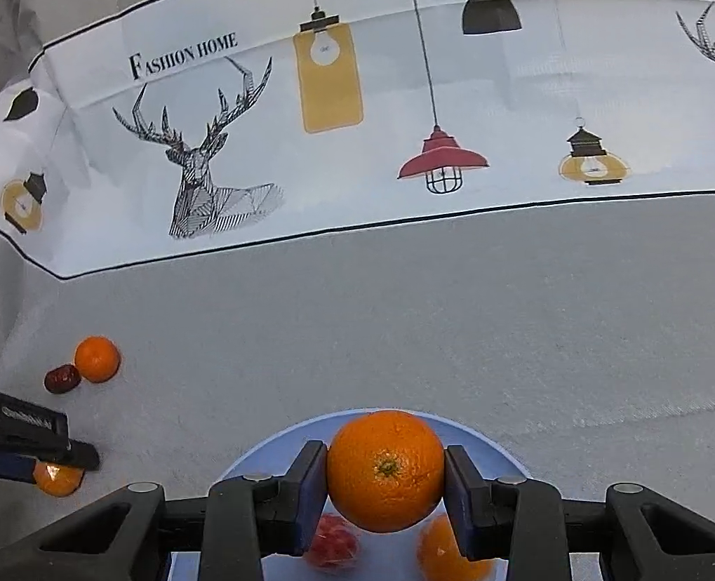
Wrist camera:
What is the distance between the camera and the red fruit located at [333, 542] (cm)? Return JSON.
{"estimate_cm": 23}
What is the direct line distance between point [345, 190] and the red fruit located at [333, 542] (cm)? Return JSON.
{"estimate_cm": 33}
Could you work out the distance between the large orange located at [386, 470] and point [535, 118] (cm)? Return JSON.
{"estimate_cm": 43}
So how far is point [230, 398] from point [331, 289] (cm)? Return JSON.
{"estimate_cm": 11}
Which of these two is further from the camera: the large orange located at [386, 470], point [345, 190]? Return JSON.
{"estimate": "point [345, 190]"}
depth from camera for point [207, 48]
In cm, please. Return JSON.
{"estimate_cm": 51}
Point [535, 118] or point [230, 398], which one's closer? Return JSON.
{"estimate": "point [230, 398]"}
